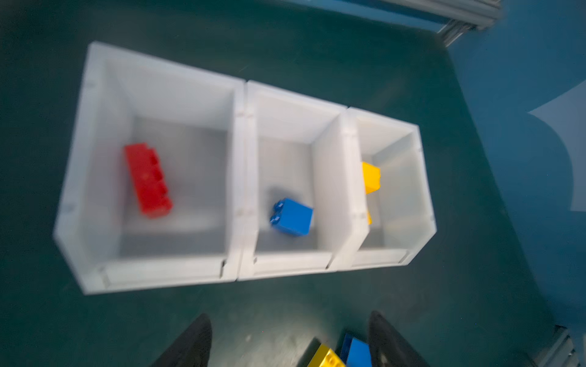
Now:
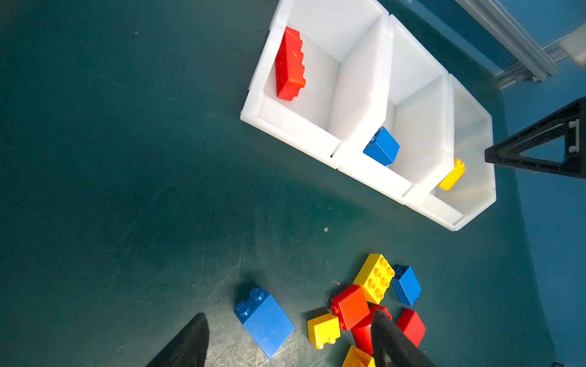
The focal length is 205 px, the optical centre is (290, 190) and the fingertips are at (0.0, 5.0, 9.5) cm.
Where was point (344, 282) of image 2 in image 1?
out of view
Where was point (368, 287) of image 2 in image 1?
out of view
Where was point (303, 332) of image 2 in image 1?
out of view
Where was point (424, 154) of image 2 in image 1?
[339, 215]
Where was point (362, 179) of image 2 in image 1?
[270, 275]
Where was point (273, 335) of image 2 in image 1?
out of view
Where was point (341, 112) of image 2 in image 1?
[228, 210]
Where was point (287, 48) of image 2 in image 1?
[133, 173]
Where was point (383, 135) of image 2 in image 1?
[288, 207]
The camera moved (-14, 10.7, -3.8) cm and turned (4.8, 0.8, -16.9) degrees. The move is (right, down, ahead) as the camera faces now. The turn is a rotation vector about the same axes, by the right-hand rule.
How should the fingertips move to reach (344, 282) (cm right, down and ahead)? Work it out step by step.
Match in image 1: out of view, so can't triangulate
Depth by eye: about 24.8 cm
Right of the camera: about 6.5 cm
Down from the camera: about 10.4 cm
Offset = (right, down, depth) - fingertips = (6.5, 10.4, 24.8) - (0.0, 5.0, 9.5) = (6.5, 5.4, 15.3) cm
Would closing now pinch that exact spot? no
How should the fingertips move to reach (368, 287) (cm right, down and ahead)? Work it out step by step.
Match in image 1: out of view, so can't triangulate
Depth by eye: about 24.1 cm
Right of the camera: about 9.1 cm
Down from the camera: about 10.7 cm
Offset = (right, down, depth) - fingertips = (9.1, 10.7, 24.1) - (0.0, 5.0, 9.5) = (9.1, 5.7, 14.6) cm
Would closing now pinch that exact spot? no
